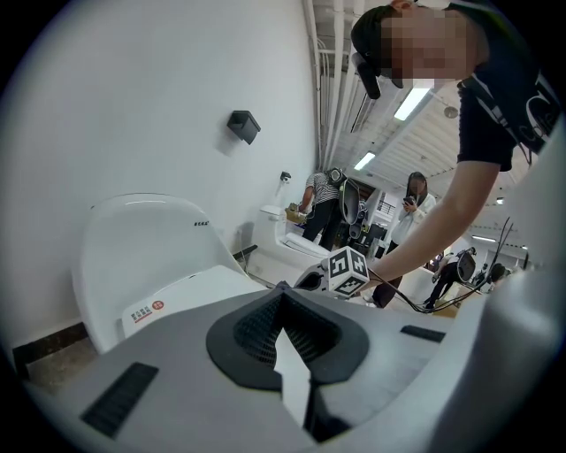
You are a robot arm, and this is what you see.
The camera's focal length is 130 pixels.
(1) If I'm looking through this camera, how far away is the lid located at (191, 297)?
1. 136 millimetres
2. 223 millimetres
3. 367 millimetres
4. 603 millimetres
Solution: 2. 223 millimetres
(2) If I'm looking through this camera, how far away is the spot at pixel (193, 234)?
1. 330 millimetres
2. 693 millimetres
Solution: 1. 330 millimetres
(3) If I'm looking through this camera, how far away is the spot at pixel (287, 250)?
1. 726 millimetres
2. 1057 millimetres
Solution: 2. 1057 millimetres
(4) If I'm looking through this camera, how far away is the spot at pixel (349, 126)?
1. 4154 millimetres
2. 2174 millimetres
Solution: 2. 2174 millimetres
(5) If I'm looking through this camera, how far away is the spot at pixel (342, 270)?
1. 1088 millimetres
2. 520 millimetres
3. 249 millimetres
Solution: 3. 249 millimetres
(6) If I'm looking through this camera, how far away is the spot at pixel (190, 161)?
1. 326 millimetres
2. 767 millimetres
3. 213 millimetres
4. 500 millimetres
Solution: 4. 500 millimetres
